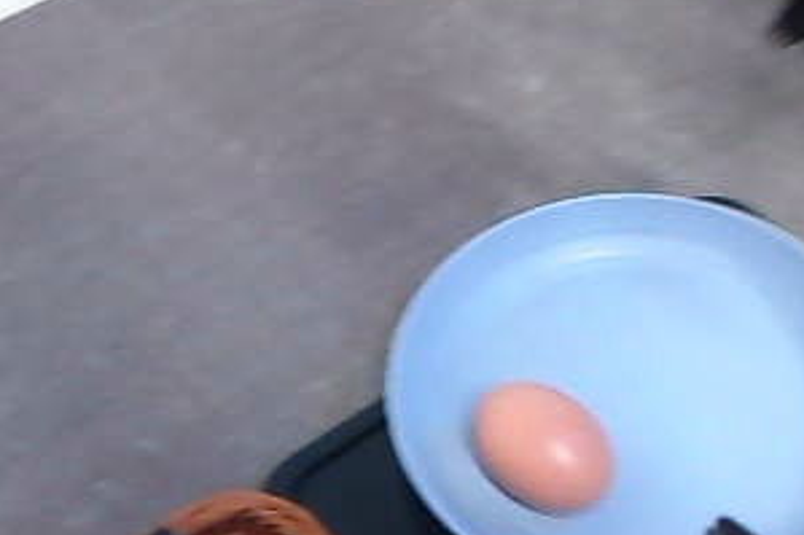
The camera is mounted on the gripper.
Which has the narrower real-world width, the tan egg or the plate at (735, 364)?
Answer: tan egg
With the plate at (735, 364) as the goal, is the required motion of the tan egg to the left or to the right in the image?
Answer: right
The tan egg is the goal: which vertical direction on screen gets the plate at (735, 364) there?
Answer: down
